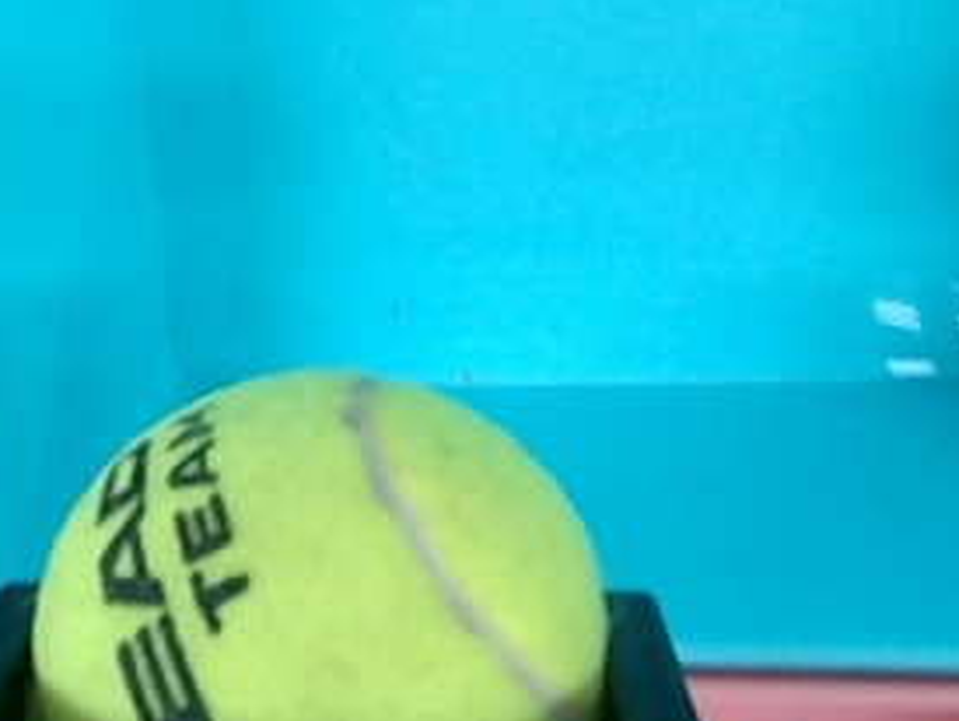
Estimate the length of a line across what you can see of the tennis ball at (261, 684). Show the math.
Real size ≈ 5.5 cm
Opposite edges: (40, 684), (600, 684)
Size in pixels = 600 - 40 = 560 px
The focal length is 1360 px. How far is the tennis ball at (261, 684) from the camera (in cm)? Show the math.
Distance from the camera = focal length * real size / size in pixels = 1360 * 5.5 / 560 = 13.4 cm
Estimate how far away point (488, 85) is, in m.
0.331
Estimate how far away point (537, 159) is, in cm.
33.5
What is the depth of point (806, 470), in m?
0.301
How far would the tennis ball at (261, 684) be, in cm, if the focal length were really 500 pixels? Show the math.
Distance from the camera = focal length * real size / size in pixels = 500 * 5.5 / 560 = 4.9 cm
